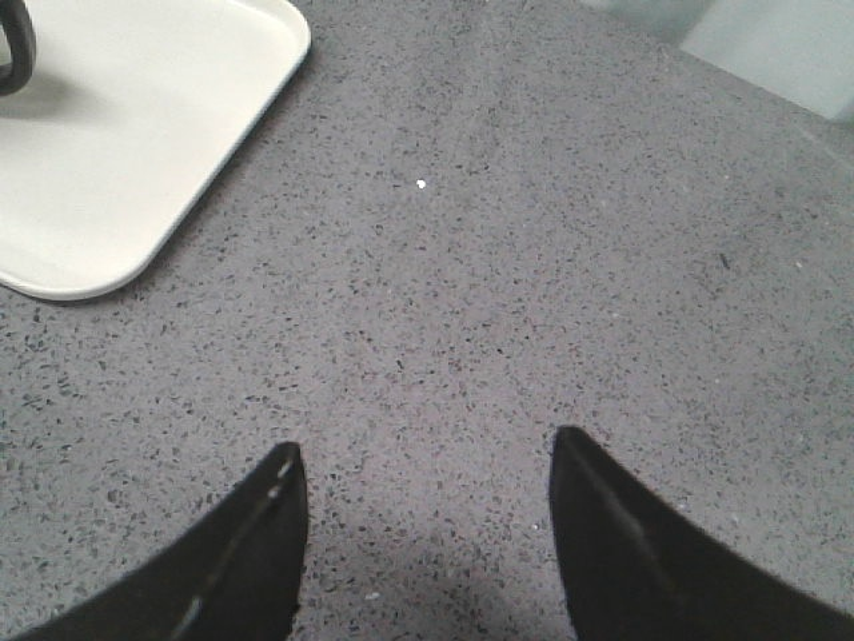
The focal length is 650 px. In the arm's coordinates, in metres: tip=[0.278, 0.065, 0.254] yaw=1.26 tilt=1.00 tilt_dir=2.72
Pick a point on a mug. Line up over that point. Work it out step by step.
Mug: at (16, 23)
Where the gripper would land: (368, 634)
Error right in the image ≈ -0.153 m
Error up in the image ≈ 0.204 m
Image right, in the arm's axes = (cos(yaw), sin(yaw)) = (cos(1.26), sin(1.26)) = (0.306, 0.952)
Image up, in the arm's axes = (-sin(yaw), cos(yaw)) = (-0.952, 0.306)
Move = error right × image right + error up × image up = -0.153 × (0.306, 0.952) + 0.204 × (-0.952, 0.306) = (-0.241, -0.083) m
New position = tip + move = (0.278, 0.065) + (-0.241, -0.083) = (0.037, -0.018) m
Length of the move = √((-0.241)² + (-0.083)²) = 0.255 m
Lined up before the move (within 0.02 m)? 0.255 ≥ 0.02, so no
